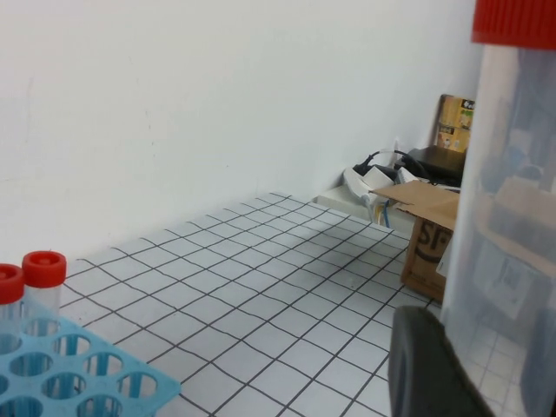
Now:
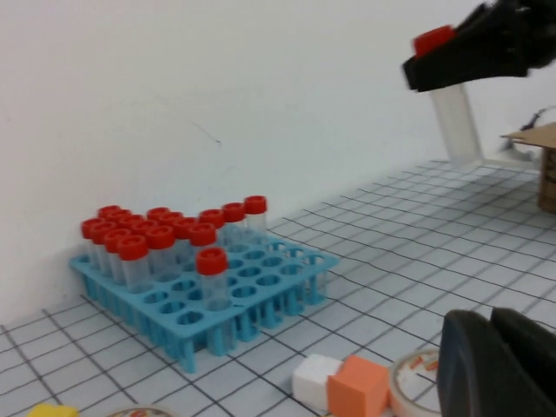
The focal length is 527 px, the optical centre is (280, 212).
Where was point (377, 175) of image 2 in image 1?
[213, 205]
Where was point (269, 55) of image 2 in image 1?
[98, 24]
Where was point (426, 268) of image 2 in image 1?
[292, 379]
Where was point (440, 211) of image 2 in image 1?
[294, 273]
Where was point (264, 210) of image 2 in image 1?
[61, 282]
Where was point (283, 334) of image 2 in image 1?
out of view
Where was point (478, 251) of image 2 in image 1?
[349, 349]
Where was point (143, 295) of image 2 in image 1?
out of view
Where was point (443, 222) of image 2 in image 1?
[300, 293]
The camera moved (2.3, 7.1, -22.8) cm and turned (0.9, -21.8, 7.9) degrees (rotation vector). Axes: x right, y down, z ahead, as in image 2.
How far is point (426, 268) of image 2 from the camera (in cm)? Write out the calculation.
Same point in image 1: (292, 379)
Lens distortion: small
With the camera's turn undone = (292, 379) rotated by (-0.9, 21.8, -7.9) degrees = (532, 386)
Parallax in y = 386 - 268 = 118 px
Pixels from centre = 386 - 212 = 174 px
Depth = (focal length · move down - pixels from centre · move ahead) / parallax = (527 · 7.1 - 174 · (-22.8)) / 118 = (3741.7 - (-3967.2)) / 118 = 7708.9 / 118 = 65.3 cm
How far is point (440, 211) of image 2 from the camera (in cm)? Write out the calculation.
Same point in image 1: (294, 273)
Lens distortion: small
With the camera's turn undone = (294, 273) rotated by (-0.9, 21.8, -7.9) degrees = (517, 270)
Parallax in x = 517 - 440 = 77 px
Pixels from centre = 517 - 280 = 237 px
Depth = (focal length · move right - pixels from centre · move ahead) / parallax = (527 · 2.3 - 237 · (-22.8)) / 77 = (1212.1 - (-5403.6)) / 77 = 6615.7 / 77 = 85.9 cm
